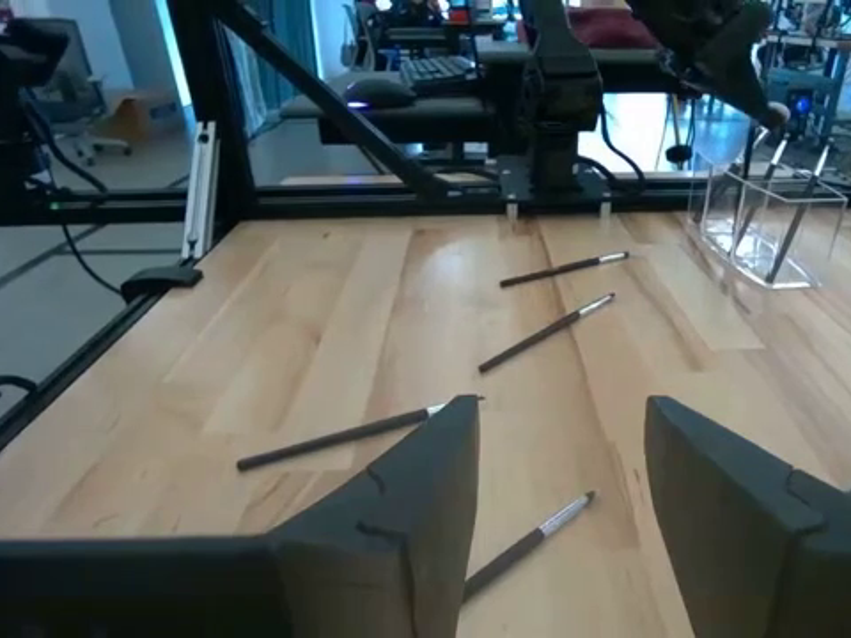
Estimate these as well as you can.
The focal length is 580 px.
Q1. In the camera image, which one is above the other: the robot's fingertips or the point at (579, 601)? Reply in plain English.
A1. In the camera image, the robot's fingertips are above the point at (579, 601).

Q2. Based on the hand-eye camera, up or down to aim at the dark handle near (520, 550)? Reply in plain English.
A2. Pointing the TCP at the dark handle near (520, 550) means moving it in the image down.

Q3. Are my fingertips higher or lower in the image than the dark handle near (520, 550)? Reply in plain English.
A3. In the image, the fingertips appear higher than the dark handle near (520, 550).

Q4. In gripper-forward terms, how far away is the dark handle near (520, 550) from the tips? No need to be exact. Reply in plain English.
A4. The remaining forward travel before the fingers are even with the dark handle near (520, 550) is 11 cm.

